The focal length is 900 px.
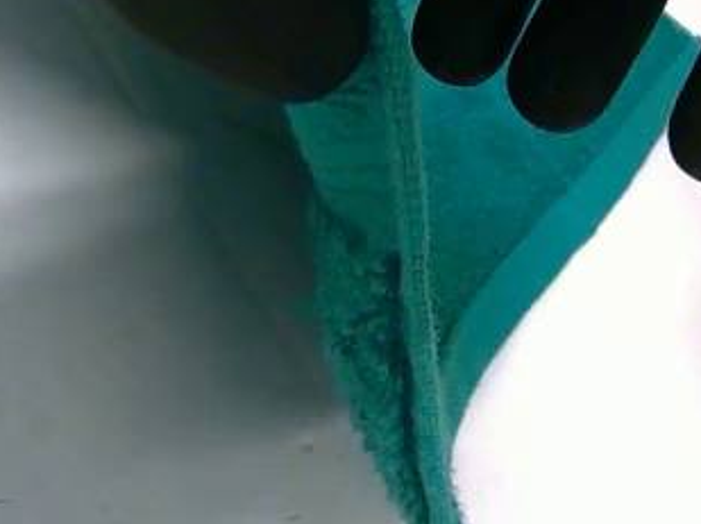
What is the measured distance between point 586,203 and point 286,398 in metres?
0.143

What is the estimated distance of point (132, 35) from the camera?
23.0 centimetres

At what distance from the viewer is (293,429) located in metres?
0.203

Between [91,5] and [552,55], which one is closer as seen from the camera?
[552,55]

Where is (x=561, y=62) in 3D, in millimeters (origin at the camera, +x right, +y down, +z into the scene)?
(31, -29, 128)

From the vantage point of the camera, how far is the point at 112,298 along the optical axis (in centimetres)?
19.4

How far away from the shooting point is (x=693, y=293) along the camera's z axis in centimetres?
32.2

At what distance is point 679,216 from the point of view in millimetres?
345

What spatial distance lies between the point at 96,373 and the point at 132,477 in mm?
21

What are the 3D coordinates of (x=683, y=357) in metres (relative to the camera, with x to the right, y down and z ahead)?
(0.113, 0.033, 0.299)

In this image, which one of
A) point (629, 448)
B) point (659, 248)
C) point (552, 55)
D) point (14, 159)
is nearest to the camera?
point (552, 55)

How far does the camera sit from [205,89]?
0.235m

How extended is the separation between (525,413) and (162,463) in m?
0.104

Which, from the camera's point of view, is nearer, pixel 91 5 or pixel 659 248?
pixel 91 5

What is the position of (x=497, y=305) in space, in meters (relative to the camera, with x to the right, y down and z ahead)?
(0.042, 0.012, 0.253)

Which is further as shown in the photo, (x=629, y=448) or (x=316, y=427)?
(x=629, y=448)

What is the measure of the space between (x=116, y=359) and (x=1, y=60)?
7.5cm

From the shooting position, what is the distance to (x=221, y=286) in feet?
0.689

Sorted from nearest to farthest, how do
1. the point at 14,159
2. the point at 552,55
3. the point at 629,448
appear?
the point at 552,55, the point at 14,159, the point at 629,448

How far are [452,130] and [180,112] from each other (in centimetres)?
9.3

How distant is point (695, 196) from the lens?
1.185 feet

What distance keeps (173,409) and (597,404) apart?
131mm

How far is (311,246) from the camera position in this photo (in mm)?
229
